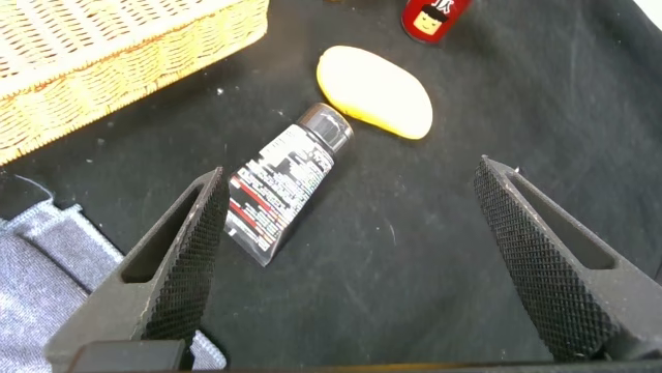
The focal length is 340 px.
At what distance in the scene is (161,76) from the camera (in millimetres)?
277

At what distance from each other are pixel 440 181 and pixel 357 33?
185 millimetres

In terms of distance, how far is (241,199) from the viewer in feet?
0.861

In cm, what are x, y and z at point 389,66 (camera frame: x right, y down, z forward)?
(6.0, -11.0, 31.1)

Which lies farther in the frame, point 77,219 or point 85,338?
point 77,219

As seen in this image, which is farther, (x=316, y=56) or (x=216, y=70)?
(x=316, y=56)

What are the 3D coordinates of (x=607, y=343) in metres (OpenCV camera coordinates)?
(0.058, 0.032, 0.068)

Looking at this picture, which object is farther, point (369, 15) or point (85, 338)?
point (369, 15)

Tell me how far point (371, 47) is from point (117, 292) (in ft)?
1.174

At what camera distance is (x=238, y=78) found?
1.013 feet

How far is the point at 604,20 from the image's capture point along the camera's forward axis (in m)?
0.526

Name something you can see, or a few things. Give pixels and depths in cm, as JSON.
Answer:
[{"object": "black tube", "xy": [288, 180], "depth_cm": 26.2}, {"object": "yellow oval case", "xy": [373, 91], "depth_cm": 30.0}]

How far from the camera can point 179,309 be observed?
0.261 feet

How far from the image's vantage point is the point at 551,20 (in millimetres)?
486

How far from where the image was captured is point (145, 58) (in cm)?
24.9

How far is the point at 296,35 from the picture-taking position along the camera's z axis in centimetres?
34.4

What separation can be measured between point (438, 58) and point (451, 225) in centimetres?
20.0

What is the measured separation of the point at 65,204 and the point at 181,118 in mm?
105
